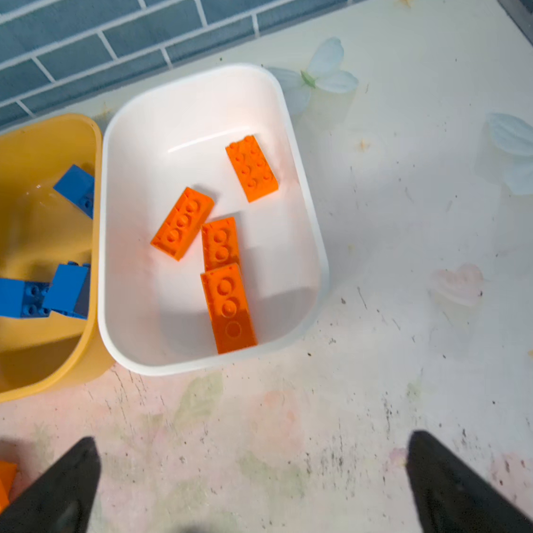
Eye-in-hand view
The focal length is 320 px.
* **the studs-up orange brick at (259,182) left or right of hand:** right
* **the white container at (171,131) left/right of gripper:** left
* **Image up/down needed from the gripper axis for the studs-up orange brick at (259,182):** up
* **axial distance tip to the orange lego at (190,212):** 0.232 m
